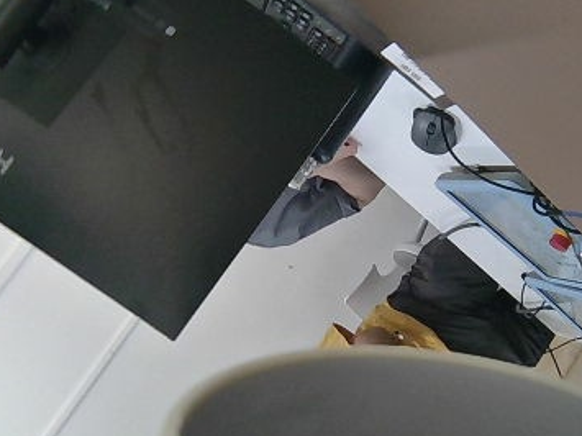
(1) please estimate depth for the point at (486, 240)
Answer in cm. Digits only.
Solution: 142.4
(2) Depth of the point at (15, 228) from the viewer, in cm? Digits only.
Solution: 70.2
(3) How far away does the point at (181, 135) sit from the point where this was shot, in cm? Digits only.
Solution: 73.5
